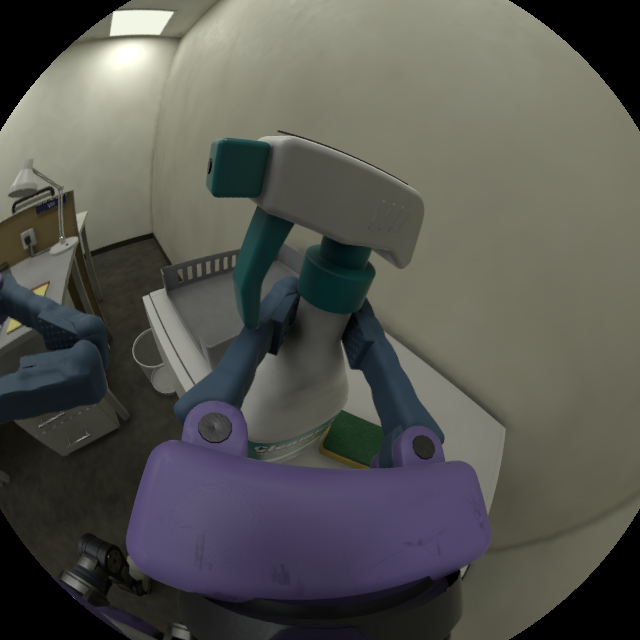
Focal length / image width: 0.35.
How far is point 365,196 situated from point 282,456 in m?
0.215

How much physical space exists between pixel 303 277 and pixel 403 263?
0.051 m

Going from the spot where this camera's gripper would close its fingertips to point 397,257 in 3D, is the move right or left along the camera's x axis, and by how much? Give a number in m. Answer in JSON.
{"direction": "right", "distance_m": 0.037}

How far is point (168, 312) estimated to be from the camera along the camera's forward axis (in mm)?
382

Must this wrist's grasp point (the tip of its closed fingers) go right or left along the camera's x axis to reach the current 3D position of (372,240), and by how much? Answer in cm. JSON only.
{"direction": "right", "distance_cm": 2.0}

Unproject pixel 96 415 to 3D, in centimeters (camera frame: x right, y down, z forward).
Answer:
(-96.3, 41.1, 55.3)

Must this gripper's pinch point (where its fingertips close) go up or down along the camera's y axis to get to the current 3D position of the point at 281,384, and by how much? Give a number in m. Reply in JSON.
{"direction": "down", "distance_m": 0.045}

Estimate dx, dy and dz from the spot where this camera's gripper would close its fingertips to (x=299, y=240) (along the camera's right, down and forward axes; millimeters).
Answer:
(-59, -220, 479)

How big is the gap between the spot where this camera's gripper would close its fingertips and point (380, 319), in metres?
0.424

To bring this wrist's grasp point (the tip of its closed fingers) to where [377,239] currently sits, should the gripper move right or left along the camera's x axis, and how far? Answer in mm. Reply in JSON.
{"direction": "right", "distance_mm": 23}

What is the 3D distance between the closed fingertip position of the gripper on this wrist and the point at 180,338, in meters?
0.330

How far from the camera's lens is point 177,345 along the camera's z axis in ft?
1.097

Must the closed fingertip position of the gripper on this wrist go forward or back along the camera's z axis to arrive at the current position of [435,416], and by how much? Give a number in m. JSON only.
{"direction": "forward", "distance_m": 0.224}

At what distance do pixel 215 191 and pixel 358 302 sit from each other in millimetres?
71

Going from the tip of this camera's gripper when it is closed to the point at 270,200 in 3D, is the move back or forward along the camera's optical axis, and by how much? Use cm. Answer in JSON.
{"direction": "back", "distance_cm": 8.4}

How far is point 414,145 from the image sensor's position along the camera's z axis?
321 mm

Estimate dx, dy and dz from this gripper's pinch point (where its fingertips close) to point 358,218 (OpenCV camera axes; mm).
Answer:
(13, -26, -66)

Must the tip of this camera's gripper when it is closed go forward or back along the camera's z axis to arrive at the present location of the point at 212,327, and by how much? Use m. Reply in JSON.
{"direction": "forward", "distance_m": 0.249}

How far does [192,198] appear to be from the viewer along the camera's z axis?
3.364 feet

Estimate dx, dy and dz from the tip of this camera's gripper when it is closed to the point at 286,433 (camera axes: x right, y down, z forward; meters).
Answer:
(-0.023, 0.089, 0.007)
